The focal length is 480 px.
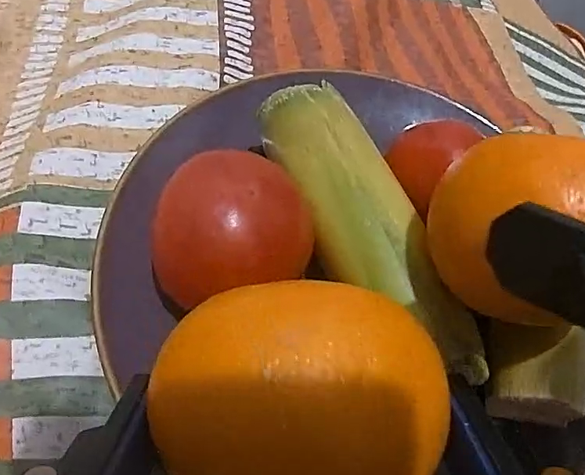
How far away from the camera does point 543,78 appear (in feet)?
1.040

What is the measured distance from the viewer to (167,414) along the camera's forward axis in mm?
85

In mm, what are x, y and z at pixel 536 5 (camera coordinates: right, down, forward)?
(244, -238, 402)

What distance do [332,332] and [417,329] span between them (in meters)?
0.020

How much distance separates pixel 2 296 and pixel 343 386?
11.4 cm

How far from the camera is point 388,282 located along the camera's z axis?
13.2 cm

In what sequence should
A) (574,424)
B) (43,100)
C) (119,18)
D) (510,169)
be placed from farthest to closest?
(119,18)
(43,100)
(574,424)
(510,169)

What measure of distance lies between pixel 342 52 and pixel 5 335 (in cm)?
20.3

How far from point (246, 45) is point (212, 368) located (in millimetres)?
188

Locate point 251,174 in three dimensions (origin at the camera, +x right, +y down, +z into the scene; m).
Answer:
(-0.011, -0.017, 0.132)

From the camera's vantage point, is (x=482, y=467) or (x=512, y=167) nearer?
(x=482, y=467)

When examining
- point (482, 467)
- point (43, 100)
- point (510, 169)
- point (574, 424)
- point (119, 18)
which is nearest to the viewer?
point (482, 467)

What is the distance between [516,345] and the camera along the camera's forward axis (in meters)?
0.137

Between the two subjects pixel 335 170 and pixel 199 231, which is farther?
pixel 335 170

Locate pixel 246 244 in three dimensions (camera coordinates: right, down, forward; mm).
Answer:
(-12, 2, 126)

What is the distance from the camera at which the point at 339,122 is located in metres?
0.157

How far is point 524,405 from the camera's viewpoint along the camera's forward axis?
13.2 cm

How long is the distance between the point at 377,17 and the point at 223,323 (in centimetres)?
24.3

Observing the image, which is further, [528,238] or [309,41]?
[309,41]

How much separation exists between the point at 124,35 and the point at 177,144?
0.086m

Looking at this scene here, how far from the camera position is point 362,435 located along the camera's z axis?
7.8cm

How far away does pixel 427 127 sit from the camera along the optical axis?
164 millimetres

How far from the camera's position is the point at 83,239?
15.0 centimetres
